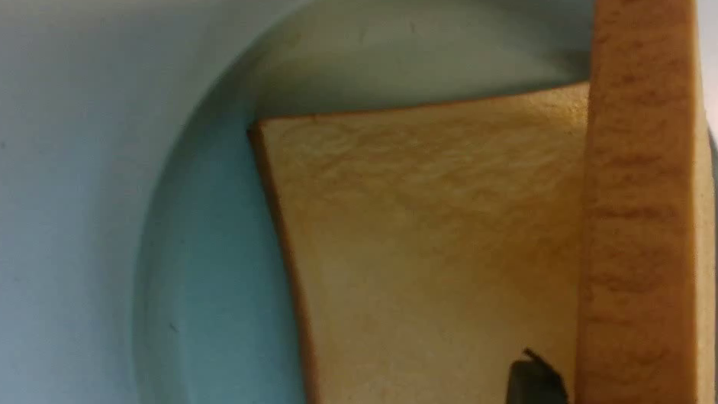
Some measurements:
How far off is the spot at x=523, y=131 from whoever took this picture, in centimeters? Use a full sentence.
The spot at x=523, y=131 has a depth from the camera of 18.7 centimeters.
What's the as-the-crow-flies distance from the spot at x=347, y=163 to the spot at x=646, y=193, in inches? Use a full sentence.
The distance from the spot at x=347, y=163 to the spot at x=646, y=193 is 3.3 inches.
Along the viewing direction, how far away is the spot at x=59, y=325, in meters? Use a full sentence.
The estimated depth of the spot at x=59, y=325 from the camera is 0.173 meters.
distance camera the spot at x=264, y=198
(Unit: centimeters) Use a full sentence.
The depth of the spot at x=264, y=198 is 18.5 centimeters.
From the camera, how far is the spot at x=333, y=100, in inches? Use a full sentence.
The camera is separated from the spot at x=333, y=100 by 7.5 inches.
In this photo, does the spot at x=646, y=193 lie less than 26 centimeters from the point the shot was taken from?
Yes
